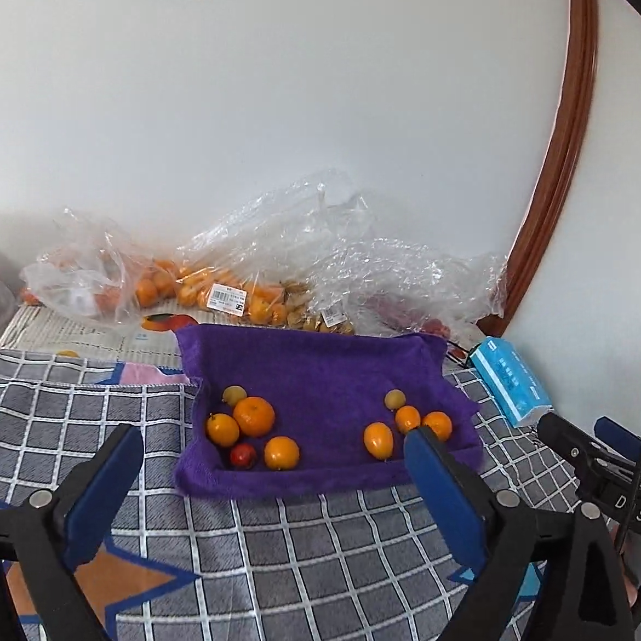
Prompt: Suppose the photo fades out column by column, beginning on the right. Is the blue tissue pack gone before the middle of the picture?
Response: yes

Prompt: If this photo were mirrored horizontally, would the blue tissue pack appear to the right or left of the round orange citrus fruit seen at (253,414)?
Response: left

